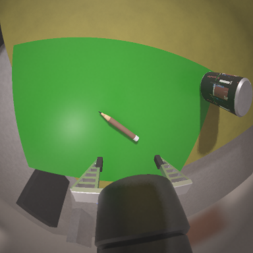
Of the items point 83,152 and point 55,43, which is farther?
point 83,152

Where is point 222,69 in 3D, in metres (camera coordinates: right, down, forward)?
(0.260, -0.146, 0.227)

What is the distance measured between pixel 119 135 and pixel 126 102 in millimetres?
75

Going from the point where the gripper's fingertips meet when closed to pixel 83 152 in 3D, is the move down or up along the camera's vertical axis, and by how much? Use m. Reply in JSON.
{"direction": "down", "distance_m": 0.024}

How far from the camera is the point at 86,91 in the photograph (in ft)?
0.713

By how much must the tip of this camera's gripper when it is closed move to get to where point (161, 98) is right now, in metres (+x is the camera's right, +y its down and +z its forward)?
(0.069, -0.097, 0.099)

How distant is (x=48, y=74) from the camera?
0.190 meters

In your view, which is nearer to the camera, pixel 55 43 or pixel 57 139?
pixel 55 43

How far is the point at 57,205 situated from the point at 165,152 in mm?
1488

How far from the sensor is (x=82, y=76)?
0.205 metres

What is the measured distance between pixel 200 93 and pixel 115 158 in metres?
0.263

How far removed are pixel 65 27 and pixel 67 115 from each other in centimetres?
18.6

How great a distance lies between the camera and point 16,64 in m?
0.162

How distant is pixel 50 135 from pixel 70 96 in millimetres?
110

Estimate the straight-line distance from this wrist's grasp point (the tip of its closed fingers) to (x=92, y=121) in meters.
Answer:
0.135

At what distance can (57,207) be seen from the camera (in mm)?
1060

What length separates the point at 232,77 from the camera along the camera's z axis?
153 mm

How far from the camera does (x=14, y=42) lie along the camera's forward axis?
13.8 centimetres

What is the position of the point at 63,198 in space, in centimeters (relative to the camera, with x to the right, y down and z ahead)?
(-79.7, 96.2, 125.2)

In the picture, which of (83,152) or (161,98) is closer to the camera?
(161,98)

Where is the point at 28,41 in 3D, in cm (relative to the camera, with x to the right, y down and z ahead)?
(-19.6, -18.2, 14.8)

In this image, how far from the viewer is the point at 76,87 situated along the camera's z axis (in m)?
0.212

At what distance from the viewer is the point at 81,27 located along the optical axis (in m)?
0.162

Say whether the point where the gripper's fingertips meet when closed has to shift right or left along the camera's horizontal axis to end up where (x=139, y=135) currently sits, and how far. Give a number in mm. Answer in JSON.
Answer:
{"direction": "right", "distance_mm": 25}

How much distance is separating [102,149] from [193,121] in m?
0.235
